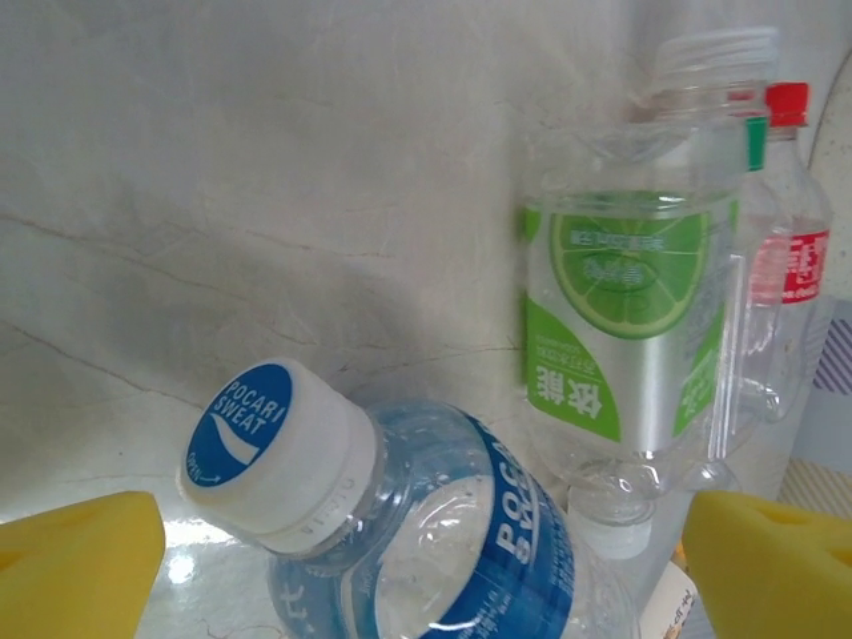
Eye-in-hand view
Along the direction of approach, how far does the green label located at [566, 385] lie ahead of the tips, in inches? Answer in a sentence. The forward distance from the fingertips along the approach axis to the green label located at [566, 385] is 3.1 inches.
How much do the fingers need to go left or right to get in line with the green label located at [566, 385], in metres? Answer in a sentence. The lateral move that lines the hand up with the green label located at [566, 385] is 0.049 metres to the right.
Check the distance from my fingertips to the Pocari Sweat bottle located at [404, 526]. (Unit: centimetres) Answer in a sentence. The separation between the fingertips and the Pocari Sweat bottle located at [404, 526] measures 0.8 centimetres.
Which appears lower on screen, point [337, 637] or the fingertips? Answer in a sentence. In the picture, point [337, 637] appears lower than the fingertips.
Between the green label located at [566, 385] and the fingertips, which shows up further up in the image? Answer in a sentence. The green label located at [566, 385] is further up in the image.
